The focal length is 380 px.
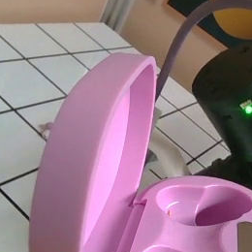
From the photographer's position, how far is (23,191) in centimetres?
43.8

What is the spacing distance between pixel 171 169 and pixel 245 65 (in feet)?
0.369

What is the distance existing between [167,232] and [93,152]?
1.20 inches

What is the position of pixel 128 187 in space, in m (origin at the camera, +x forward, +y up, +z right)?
(0.105, -0.017, 0.001)

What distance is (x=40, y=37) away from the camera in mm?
731

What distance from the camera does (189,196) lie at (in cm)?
10.1

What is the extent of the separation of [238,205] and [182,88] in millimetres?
733

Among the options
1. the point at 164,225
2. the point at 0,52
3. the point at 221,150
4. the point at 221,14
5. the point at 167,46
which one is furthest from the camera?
the point at 167,46

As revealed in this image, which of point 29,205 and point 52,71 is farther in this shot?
point 52,71

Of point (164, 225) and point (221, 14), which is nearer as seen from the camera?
point (164, 225)

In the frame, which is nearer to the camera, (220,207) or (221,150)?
(220,207)

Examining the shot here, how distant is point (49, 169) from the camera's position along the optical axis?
0.066 metres

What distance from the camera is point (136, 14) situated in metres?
0.922

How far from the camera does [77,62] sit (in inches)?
28.22

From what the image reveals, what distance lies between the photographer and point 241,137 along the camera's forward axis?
0.236 meters

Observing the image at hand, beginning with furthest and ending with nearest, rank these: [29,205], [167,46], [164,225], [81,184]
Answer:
[167,46], [29,205], [164,225], [81,184]

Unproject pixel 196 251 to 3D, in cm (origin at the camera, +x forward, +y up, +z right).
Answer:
(7.8, -2.7, 1.5)

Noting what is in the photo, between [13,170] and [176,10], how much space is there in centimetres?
56.0

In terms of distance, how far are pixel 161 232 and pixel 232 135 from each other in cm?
16.6

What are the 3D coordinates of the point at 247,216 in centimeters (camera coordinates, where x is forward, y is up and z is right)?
(8.8, -2.2, 2.9)

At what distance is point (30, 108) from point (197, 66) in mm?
433

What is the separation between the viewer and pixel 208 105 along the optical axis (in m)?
0.234

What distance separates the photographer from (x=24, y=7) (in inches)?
29.35
